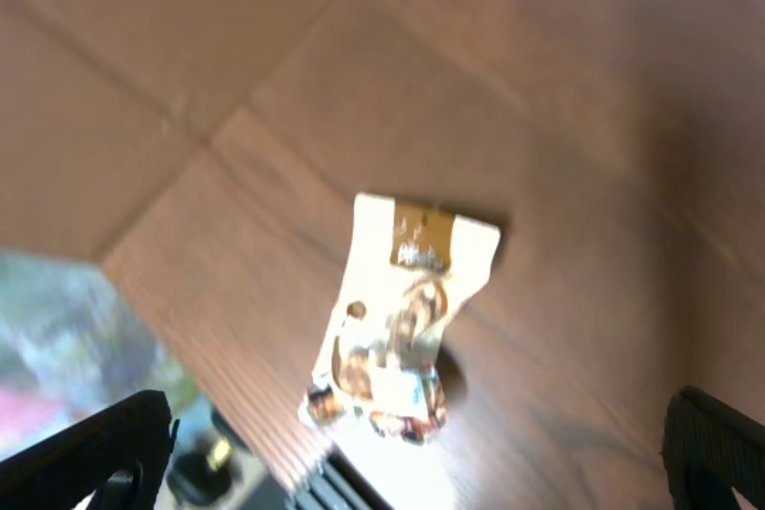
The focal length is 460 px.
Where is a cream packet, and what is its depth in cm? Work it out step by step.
Position in the image: (421, 248)
Edges: (373, 426), (429, 208)
Apparent size = sqrt((429 - 373)^2 + (426 - 208)^2) = 225 px
Real size ≈ 20.8 cm
Distance = focal length * real size / apparent size = 460 * 20.8 / 225 = 42.5 cm
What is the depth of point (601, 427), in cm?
41.3
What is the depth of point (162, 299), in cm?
51.9
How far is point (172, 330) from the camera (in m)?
0.510
